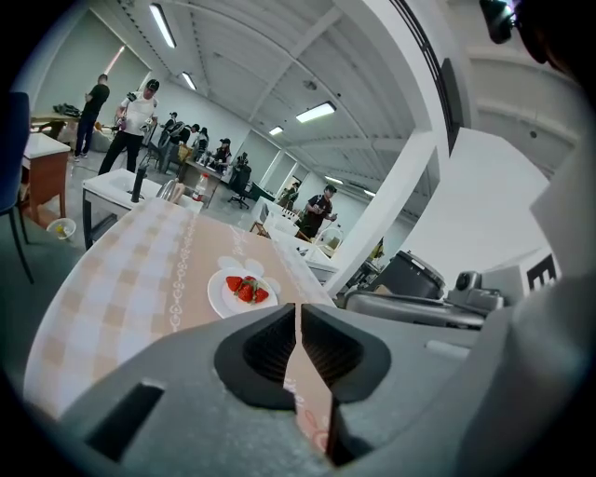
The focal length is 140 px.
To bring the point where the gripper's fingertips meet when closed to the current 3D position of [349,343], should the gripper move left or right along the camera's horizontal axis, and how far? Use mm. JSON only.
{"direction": "right", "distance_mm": 18}

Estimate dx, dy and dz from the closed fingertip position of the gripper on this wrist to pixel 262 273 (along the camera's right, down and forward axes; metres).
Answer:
(-0.112, 0.056, 0.279)

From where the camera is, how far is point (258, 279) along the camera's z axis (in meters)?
0.355

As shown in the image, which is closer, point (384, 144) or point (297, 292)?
point (297, 292)

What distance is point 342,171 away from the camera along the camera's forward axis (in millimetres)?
4608

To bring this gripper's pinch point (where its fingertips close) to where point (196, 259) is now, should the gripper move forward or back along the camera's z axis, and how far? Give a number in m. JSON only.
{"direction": "forward", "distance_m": 0.172}

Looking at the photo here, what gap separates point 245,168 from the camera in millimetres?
3878

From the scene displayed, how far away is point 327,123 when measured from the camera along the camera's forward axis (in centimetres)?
264.3

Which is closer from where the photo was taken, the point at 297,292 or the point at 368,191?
the point at 297,292

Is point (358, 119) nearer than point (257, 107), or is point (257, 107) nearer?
point (358, 119)

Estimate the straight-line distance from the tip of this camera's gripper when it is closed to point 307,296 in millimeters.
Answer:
333

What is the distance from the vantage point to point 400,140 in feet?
5.746

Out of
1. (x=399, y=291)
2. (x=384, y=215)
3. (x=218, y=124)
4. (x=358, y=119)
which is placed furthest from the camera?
(x=218, y=124)

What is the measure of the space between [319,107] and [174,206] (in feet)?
8.088

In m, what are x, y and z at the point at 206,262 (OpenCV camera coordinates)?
(-0.217, 0.064, 0.295)

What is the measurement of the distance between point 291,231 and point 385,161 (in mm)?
2771

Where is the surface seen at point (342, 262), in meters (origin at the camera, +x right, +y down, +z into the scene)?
(0.471, 0.289, 1.447)

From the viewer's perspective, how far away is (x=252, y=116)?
3695mm

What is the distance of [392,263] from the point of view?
1188 mm

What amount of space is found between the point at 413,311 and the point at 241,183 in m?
4.421

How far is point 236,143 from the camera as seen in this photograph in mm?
4272

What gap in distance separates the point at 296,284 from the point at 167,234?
0.394 meters

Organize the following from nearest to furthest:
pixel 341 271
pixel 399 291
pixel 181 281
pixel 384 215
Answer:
pixel 181 281
pixel 399 291
pixel 384 215
pixel 341 271

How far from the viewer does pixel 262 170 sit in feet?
16.386

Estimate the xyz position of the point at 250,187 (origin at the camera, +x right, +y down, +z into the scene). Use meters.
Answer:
(-1.701, -1.686, 4.678)

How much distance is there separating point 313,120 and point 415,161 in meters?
2.758

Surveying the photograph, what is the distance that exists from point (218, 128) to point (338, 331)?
5937mm
